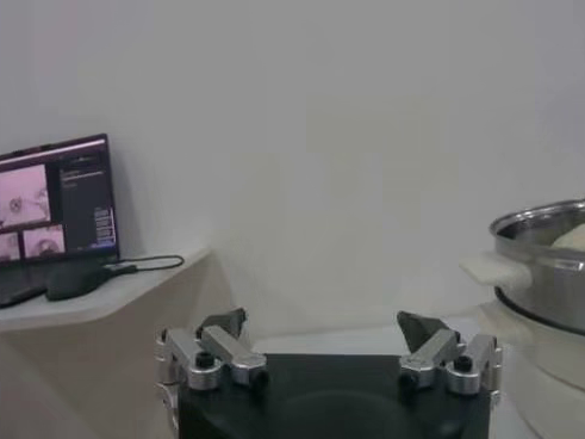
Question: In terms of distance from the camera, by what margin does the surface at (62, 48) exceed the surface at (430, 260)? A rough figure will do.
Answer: The surface at (62, 48) sits 12 cm further back.

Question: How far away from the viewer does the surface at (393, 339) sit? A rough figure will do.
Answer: Somewhere near 68 cm.

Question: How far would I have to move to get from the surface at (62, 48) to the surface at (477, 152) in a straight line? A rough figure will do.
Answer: Close to 86 cm.

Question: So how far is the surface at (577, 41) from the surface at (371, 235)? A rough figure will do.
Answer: Around 48 cm, point to point.

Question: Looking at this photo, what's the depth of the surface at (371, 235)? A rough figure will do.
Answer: Looks like 74 cm.

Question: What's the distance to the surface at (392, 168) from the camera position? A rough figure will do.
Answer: Estimated at 72 cm.

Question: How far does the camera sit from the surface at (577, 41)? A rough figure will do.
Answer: Depth: 63 cm.

